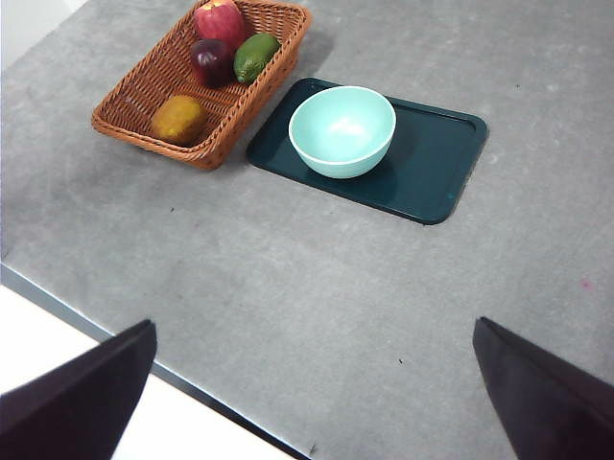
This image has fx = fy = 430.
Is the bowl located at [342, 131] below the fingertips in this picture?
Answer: No
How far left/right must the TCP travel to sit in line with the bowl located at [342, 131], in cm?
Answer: Right: 3.5cm
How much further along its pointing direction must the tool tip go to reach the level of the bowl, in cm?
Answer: About 43.5cm
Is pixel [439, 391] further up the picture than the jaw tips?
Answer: No
